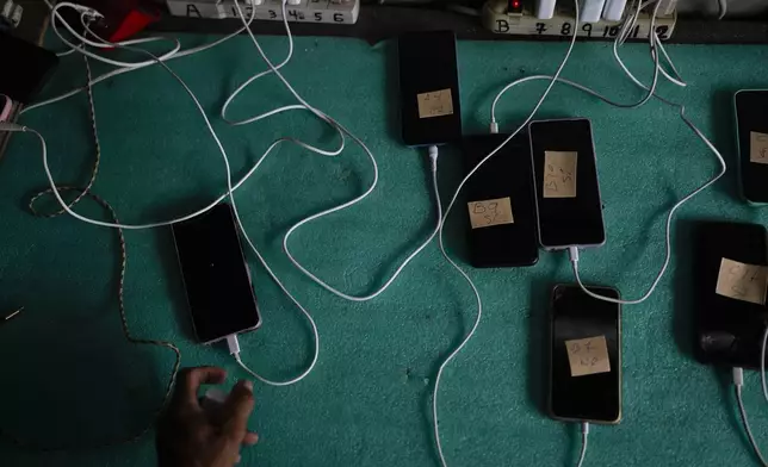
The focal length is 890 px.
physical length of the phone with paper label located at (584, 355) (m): 0.146
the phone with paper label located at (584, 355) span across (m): 0.076
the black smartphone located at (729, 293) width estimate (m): 0.078
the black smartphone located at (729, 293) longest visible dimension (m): 0.155
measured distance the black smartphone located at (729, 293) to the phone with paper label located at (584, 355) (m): 0.172
